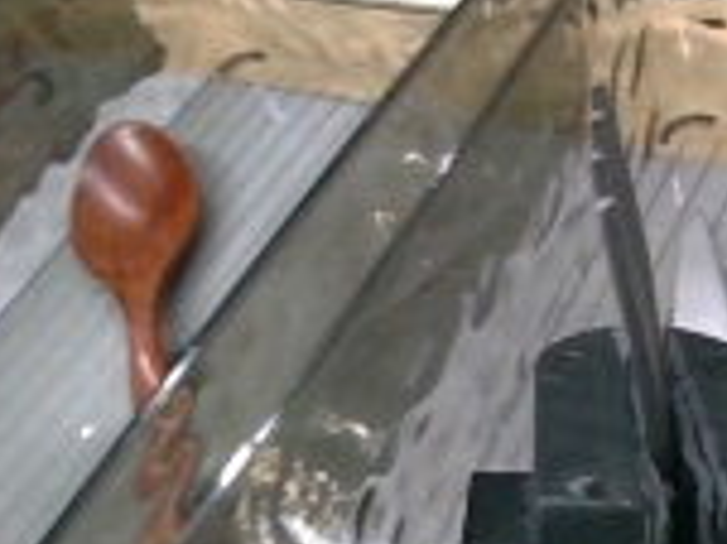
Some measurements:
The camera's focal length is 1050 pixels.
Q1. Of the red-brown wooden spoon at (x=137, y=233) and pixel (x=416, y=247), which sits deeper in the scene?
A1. red-brown wooden spoon at (x=137, y=233)

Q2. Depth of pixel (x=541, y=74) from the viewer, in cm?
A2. 24

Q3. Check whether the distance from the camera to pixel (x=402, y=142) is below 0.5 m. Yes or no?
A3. yes

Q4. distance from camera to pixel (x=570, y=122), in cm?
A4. 26

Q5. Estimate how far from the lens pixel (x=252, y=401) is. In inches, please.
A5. 9

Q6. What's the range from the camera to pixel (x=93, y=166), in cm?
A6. 35

